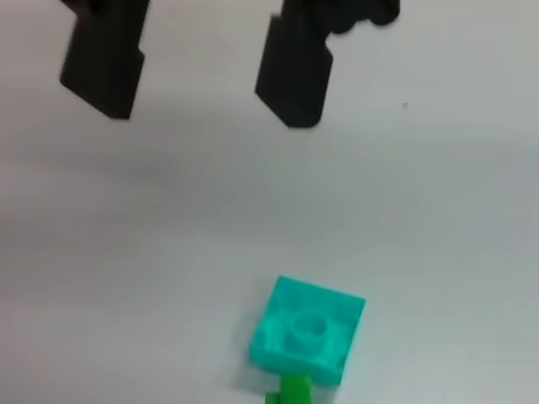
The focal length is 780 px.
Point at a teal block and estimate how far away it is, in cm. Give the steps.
Location: (309, 323)
Edge pixels: (261, 318), (350, 345)
Span in pixels = sqrt((350 - 261)^2 + (345 - 318)^2) = 93 px
Real span ≈ 3.0 cm
Distance from the camera = focal length * real span / span in pixels = 780 * 3.0 / 93 = 25.2 cm
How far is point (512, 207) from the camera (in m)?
0.318
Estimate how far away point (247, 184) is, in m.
0.311
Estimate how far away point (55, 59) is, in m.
0.347
